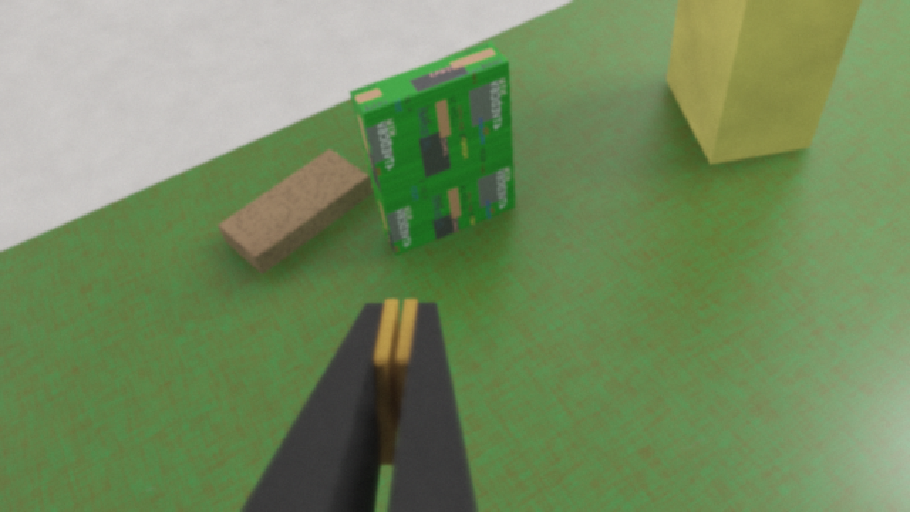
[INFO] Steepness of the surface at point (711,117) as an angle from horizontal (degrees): 90°
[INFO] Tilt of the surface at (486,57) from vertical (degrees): 90°
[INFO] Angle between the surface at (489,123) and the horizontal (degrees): 90°
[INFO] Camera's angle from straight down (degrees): 40°
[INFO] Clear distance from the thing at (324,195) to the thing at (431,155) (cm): 3.1 centimeters
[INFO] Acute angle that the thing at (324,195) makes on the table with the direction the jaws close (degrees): 45°
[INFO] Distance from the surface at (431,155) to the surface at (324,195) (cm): 9.1 centimeters
